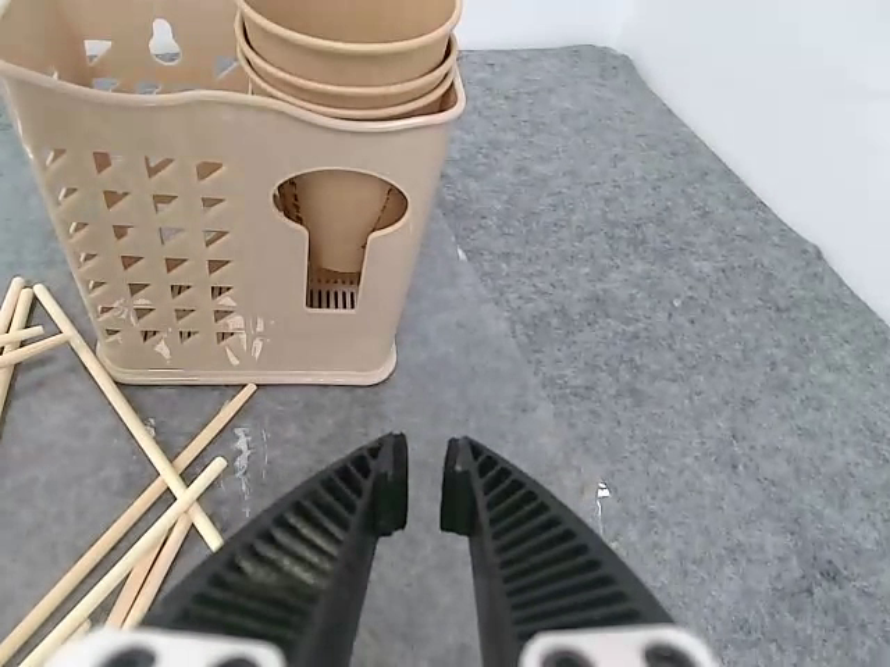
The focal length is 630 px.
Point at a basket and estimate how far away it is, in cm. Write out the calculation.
Position in the image: (168, 209)
Edge pixels: (42, 190), (434, 193)
Size in the image = √((434 − 42)² + (193 − 190)²) = 392 px
Actual size ≈ 13.7 cm
Depth = focal length × actual size / size in the image = 630 × 13.7 / 392 = 22.0 cm
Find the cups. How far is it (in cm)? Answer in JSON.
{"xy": [349, 59], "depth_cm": 19.7}
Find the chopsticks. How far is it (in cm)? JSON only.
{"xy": [150, 450], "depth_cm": 27.5}
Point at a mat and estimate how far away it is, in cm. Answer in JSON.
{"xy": [668, 320], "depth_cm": 42.3}
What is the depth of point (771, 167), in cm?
54.7
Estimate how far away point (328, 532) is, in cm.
9.8
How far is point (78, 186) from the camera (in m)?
0.216
